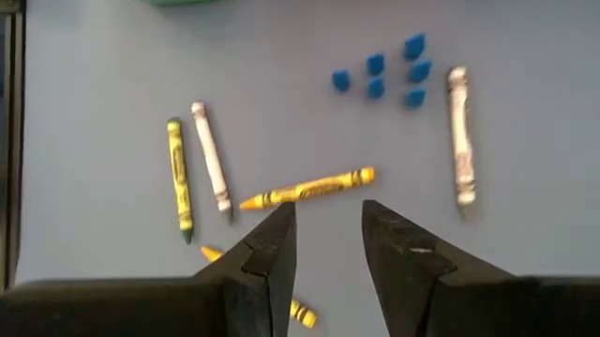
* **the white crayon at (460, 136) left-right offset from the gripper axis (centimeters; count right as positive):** +8.1
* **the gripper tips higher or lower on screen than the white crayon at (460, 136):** lower
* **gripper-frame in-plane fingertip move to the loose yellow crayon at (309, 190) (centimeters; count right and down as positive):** -0.4, +2.6
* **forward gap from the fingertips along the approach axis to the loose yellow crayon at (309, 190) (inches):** 3.2
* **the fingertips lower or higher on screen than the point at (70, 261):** higher
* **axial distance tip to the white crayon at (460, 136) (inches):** 2.9
